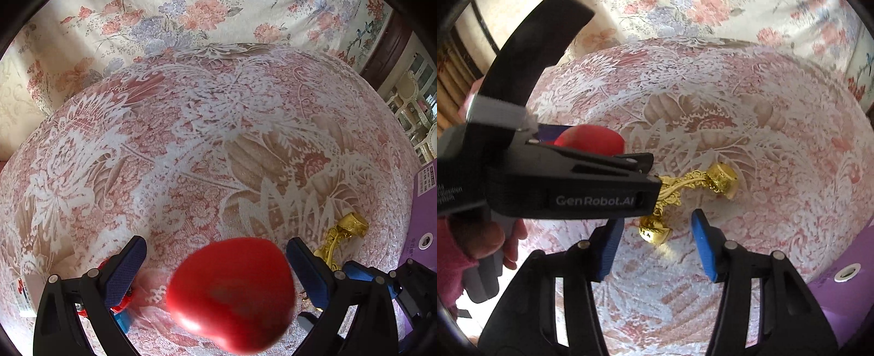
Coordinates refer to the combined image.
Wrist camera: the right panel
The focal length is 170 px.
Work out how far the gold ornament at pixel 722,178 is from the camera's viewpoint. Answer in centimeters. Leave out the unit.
11.5
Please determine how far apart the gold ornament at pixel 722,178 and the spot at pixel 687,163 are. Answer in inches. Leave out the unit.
1.5
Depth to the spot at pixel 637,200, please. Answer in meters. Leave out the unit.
0.080
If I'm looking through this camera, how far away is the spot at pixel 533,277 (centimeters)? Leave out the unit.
4.9
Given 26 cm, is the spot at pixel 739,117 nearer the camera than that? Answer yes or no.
Yes.
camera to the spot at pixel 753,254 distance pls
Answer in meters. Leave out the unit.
0.068
